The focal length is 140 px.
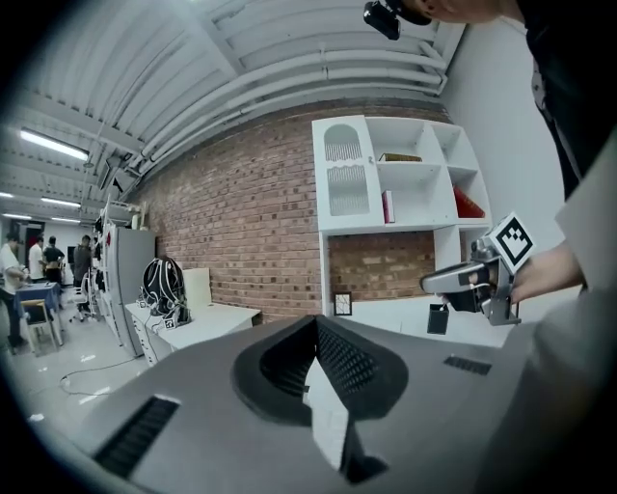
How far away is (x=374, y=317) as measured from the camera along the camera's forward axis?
787 millimetres

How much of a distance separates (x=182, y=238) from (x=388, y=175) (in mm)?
1934

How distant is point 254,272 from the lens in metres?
1.073

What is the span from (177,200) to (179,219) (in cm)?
26.2

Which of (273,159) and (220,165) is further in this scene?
(220,165)

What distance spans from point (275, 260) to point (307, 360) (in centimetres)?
98.8

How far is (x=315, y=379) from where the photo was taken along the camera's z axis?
38.8 cm

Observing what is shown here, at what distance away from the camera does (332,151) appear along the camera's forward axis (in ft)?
2.202

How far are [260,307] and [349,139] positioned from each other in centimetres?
126.5

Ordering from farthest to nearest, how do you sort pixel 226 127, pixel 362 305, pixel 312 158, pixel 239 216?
pixel 226 127
pixel 239 216
pixel 312 158
pixel 362 305

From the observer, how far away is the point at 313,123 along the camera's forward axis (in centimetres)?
68.9

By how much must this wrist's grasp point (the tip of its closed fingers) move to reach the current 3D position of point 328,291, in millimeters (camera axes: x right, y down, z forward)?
(85, 199, 646)

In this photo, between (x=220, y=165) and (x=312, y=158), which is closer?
(x=312, y=158)

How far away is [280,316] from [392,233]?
100.0 cm

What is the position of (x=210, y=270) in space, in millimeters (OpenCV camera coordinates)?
(-915, 235, 1168)

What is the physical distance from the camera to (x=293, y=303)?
100.5 cm

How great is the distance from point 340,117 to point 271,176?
0.663m

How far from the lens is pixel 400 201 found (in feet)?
2.707

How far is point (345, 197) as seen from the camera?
654 mm

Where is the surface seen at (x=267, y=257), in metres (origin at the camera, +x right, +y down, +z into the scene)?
(-0.323, 0.091, 1.056)

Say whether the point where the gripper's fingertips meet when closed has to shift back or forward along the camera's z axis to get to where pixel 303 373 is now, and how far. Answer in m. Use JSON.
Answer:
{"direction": "back", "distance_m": 0.026}

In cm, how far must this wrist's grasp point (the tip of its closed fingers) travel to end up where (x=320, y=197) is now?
62.6

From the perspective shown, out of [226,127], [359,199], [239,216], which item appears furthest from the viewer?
[226,127]

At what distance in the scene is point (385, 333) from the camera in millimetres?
74

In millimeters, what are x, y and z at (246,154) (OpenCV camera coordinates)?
(-588, -823, 1141)

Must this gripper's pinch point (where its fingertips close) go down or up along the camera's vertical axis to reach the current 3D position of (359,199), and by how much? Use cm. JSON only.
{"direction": "up", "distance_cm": 26.6}

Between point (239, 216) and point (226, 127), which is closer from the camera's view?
point (239, 216)
